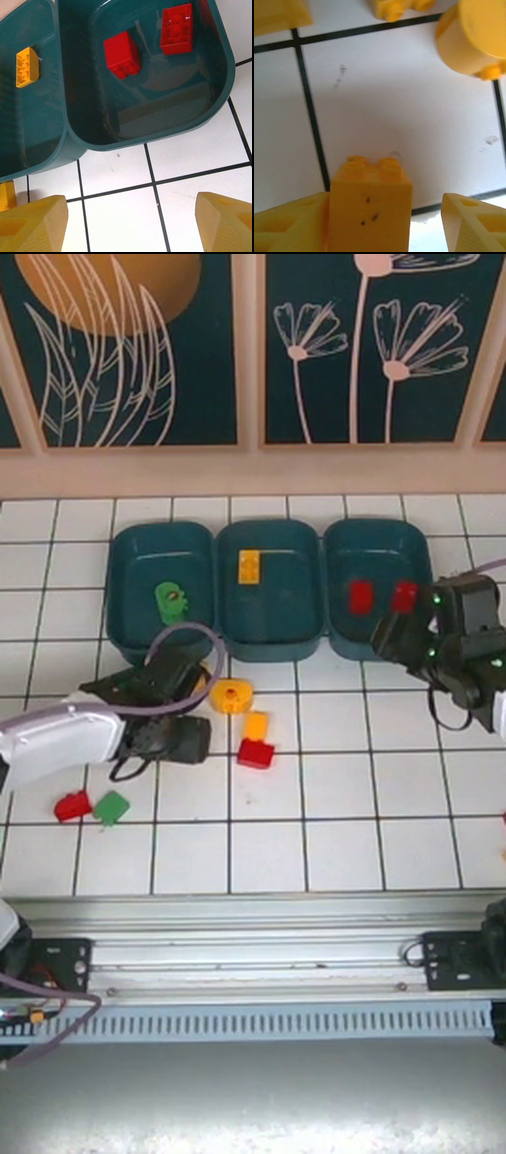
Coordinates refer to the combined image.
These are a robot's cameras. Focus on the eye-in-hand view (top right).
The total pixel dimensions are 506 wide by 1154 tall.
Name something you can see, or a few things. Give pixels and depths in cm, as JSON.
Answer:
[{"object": "yellow brick", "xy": [370, 210], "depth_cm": 7.7}]

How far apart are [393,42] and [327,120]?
5.4 cm

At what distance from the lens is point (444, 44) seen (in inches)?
3.92

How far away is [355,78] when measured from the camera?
0.108m

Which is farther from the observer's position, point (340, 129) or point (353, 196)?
point (340, 129)

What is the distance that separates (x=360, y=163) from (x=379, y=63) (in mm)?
52

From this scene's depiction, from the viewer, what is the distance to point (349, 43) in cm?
10.7

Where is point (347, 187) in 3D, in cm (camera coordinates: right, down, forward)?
(-1.2, 2.2, 7.6)

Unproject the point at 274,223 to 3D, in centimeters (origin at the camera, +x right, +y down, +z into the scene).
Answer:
(-3.6, 3.4, 7.1)

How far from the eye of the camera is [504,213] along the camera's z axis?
0.070m

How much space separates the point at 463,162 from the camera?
11.2cm

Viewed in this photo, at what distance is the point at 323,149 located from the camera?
0.109m

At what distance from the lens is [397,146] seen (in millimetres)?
110

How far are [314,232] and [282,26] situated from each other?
9.4 centimetres

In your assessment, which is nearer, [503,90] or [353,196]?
[353,196]

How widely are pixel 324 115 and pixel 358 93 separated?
21 mm

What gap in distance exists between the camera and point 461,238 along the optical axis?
7.2cm
